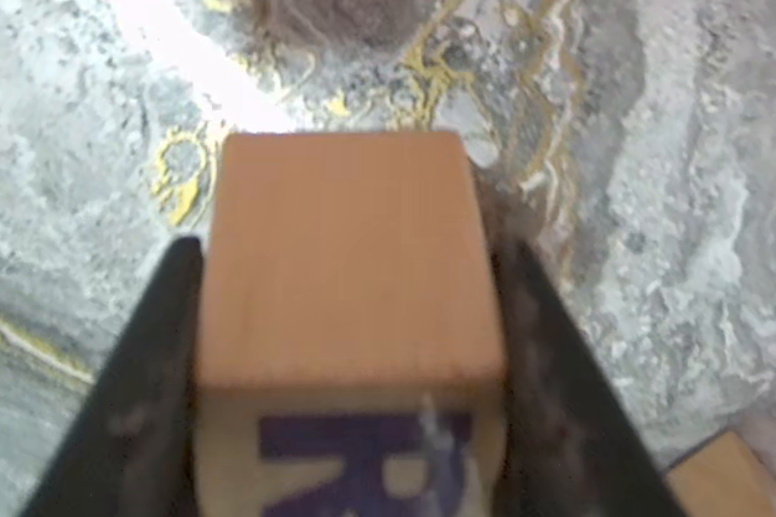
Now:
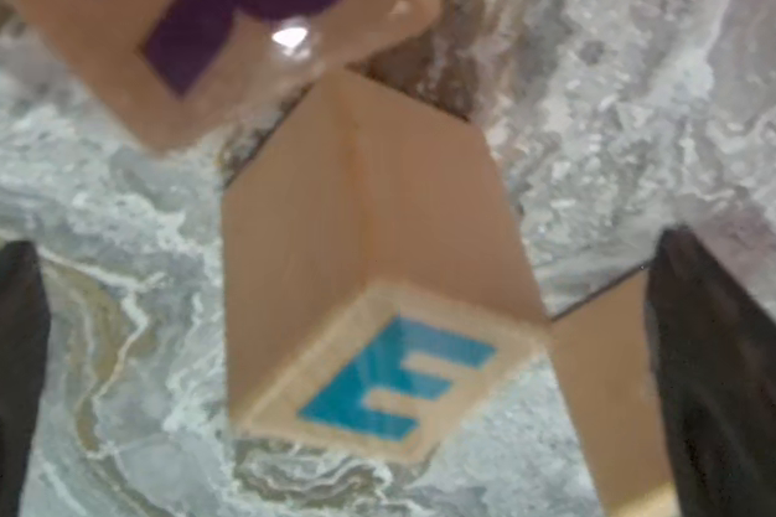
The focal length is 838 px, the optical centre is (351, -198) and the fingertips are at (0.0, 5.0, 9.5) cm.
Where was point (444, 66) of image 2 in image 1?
[516, 253]
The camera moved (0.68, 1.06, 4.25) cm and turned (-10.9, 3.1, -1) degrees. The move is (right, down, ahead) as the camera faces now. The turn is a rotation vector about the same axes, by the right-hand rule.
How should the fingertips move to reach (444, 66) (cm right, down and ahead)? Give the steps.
In image 1: (516, 253)
Lens distortion: small
Corrected for the turn = (516, 253) rotated by (10.9, -3.1, 1) degrees = (453, 64)
Disparity in x = 453 - 444 = 9 px, too small to triangulate
Depth ≈ 11.8 cm
Right of the camera ≈ 1.3 cm
Down from the camera ≈ 3.5 cm
From the fingertips = (right, down, depth) - fingertips = (1.3, 3.5, 11.8) - (0.0, 5.0, 9.5) = (1.3, -1.5, 2.3) cm
Would closing now pinch that exact spot? no
